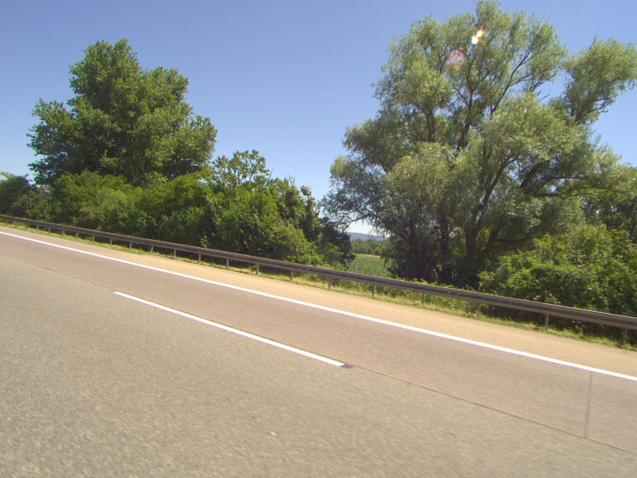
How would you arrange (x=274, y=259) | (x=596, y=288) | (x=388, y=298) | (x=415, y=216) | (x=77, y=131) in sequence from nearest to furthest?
1. (x=596, y=288)
2. (x=388, y=298)
3. (x=274, y=259)
4. (x=415, y=216)
5. (x=77, y=131)

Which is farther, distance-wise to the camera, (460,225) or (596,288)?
(460,225)

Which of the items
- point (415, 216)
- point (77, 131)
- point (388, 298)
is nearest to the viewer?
point (388, 298)

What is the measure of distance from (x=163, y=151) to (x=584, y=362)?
4211cm

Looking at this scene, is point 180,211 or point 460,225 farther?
point 180,211

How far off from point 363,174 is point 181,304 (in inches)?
918

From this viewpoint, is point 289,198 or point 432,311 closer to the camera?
point 432,311

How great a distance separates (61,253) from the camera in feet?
54.0

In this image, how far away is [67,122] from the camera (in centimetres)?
4003

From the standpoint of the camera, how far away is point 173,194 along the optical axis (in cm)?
2636

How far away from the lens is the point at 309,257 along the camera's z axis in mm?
19268

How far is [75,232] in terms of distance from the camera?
26654 millimetres

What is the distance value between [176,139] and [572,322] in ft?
135

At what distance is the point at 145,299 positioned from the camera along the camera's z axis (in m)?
8.49

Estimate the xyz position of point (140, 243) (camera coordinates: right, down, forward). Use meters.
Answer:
(-9.99, 0.26, 22.95)

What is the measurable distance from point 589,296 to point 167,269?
14.9m

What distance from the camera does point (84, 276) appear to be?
10834mm

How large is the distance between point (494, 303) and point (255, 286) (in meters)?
7.83

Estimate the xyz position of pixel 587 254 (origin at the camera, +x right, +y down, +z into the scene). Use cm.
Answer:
(1037, 58, 1448)

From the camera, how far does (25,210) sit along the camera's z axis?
38.1m

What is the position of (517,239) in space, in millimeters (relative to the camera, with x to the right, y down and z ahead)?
(11255, 1, 21468)

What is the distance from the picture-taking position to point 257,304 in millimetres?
9619

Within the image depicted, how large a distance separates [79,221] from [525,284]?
102ft
